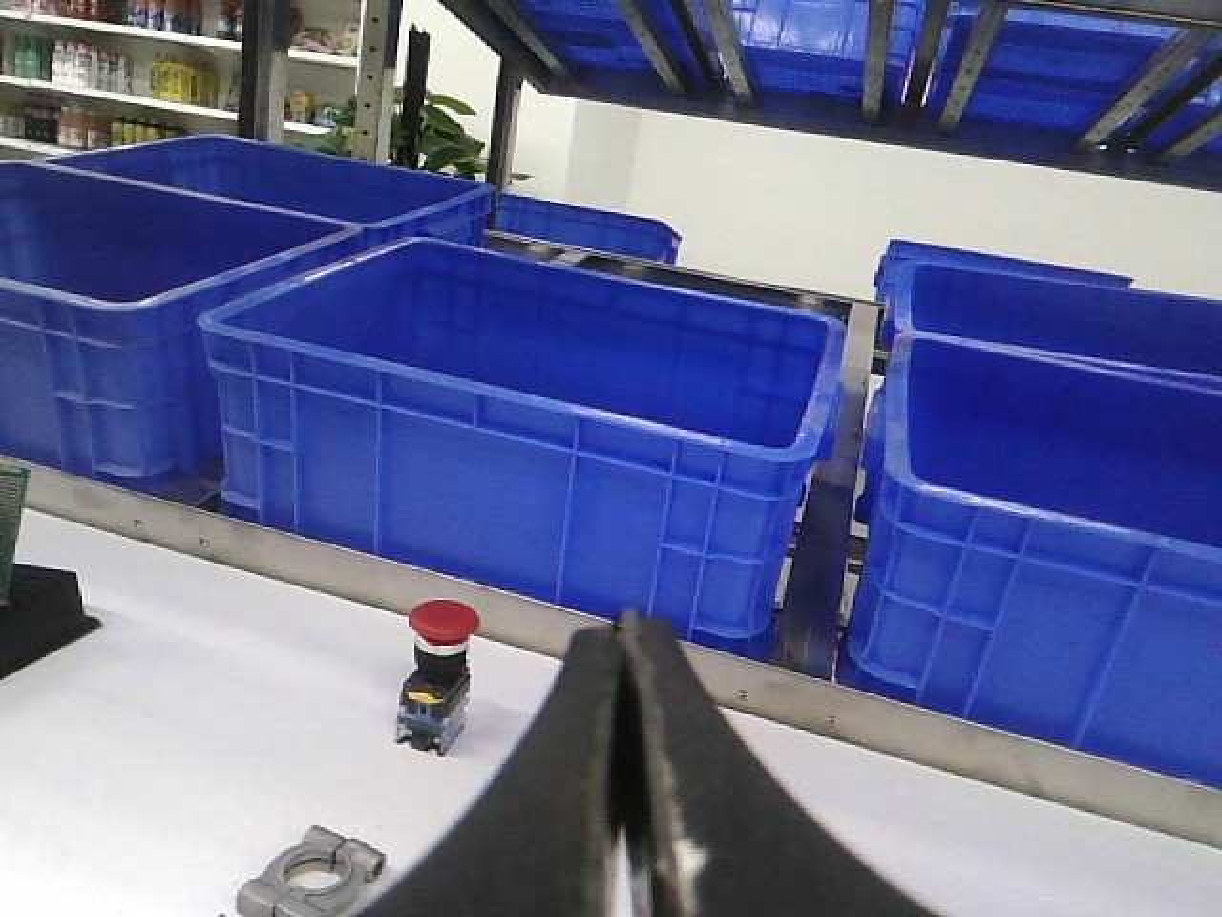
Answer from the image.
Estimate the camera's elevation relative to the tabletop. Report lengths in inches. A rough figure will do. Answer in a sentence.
The camera is 13 inches above the tabletop.

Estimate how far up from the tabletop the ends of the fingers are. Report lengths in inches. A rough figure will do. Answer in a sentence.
The fingertips are 10 inches off the tabletop.

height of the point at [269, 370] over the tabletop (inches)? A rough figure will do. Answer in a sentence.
Relative to the tabletop, the height of the point at [269, 370] is 6 inches.

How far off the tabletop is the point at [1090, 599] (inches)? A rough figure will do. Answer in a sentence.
Relative to the tabletop, the height of the point at [1090, 599] is 5 inches.

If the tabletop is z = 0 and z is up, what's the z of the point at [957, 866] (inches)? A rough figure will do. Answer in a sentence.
The point at [957, 866] is 0 inches above the tabletop.

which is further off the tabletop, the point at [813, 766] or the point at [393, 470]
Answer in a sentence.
The one that's higher is the point at [393, 470].

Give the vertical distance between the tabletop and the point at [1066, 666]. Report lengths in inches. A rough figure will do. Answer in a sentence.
Measured up from the tabletop, the point at [1066, 666] is at 3 inches.

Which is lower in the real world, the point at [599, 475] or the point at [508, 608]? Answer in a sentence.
The one that's lower is the point at [508, 608].

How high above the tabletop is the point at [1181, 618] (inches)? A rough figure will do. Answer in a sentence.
The point at [1181, 618] is 5 inches above the tabletop.

